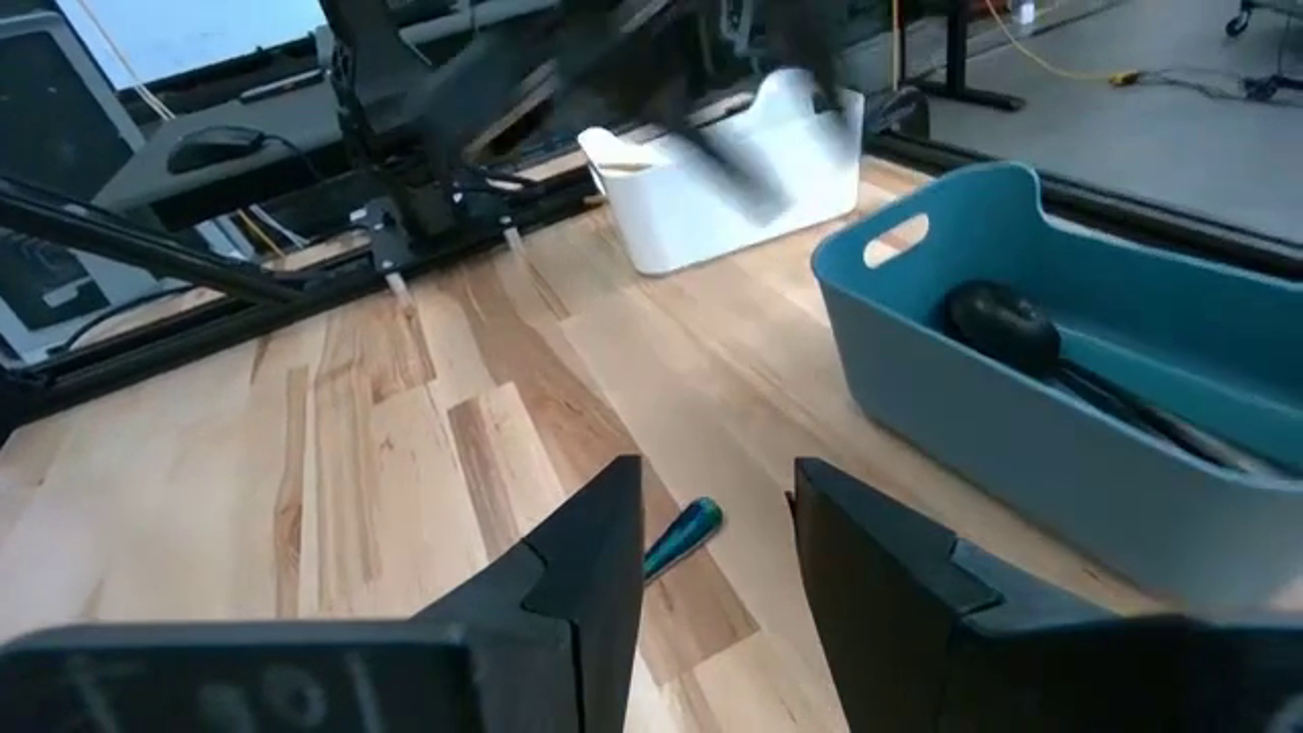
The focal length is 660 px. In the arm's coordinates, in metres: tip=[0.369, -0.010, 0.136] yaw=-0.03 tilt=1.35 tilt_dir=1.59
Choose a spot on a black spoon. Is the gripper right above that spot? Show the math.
Black spoon: at (1002, 324)
Where the gripper would land: below the image
Gap right in the image ≈ 0.130 m
Gap up in the image ≈ 0.196 m
Image right, in the arm's axes = (cos(yaw), sin(yaw)) = (cos(-0.03), sin(-0.03)) = (1.000, -0.030)
Image up, in the arm's axes = (-sin(yaw), cos(yaw)) = (0.030, 1.000)
Move = gap right × image right + gap up × image up = 0.130 × (1.000, -0.030) + 0.196 × (0.030, 1.000) = (0.136, 0.192) m
New position = tip + move = (0.369, -0.010) + (0.136, 0.192) = (0.505, 0.182) m
Length of the move = √(0.136² + 0.192²) = 0.235 m
Lined up (within 0.02 m)? 0.235 ≥ 0.02, so no
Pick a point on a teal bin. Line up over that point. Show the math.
Teal bin: at (1183, 324)
Where the gripper would land: below the image
Gap right in the image ≈ 0.197 m
Gap up in the image ≈ 0.171 m
Image right, in the arm's axes = (cos(yaw), sin(yaw)) = (cos(-0.03), sin(-0.03)) = (1.000, -0.030)
Image up, in the arm's axes = (-sin(yaw), cos(yaw)) = (0.030, 1.000)
Move = gap right × image right + gap up × image up = 0.197 × (1.000, -0.030) + 0.171 × (0.030, 1.000) = (0.202, 0.165) m
New position = tip + move = (0.369, -0.010) + (0.202, 0.165) = (0.571, 0.155) m
Length of the move = √(0.202² + 0.165²) = 0.261 m
Lined up to begin with (within 0.02 m)? 0.261 ≥ 0.02, so no
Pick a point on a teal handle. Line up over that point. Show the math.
Teal handle: at (699, 520)
Where the gripper would land: below the image
Gap right in the image ≈ -0.028 m
Gap up in the image ≈ 0.125 m
Image right, in the arm's axes = (cos(yaw), sin(yaw)) = (cos(-0.03), sin(-0.03)) = (1.000, -0.030)
Image up, in the arm's axes = (-sin(yaw), cos(yaw)) = (0.030, 1.000)
Move = gap right × image right + gap up × image up = -0.028 × (1.000, -0.030) + 0.125 × (0.030, 1.000) = (-0.024, 0.126) m
New position = tip + move = (0.369, -0.010) + (-0.024, 0.126) = (0.345, 0.116) m
Length of the move = √((-0.024)² + 0.126²) = 0.128 m
Lined up to begin with (within 0.02 m)? 0.128 ≥ 0.02, so no
